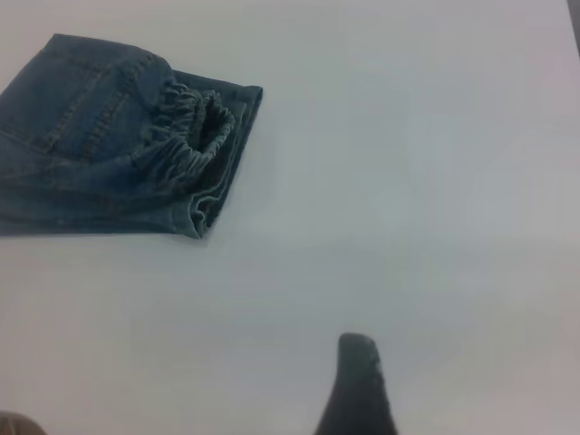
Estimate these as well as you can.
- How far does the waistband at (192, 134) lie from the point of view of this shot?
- 499 mm.
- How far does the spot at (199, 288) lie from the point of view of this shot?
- 463 mm.
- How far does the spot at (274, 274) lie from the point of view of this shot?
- 469 mm.
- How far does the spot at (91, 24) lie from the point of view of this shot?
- 663 mm.
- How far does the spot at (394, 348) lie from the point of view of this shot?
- 114 mm.
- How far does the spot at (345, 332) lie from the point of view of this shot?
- 438 mm.
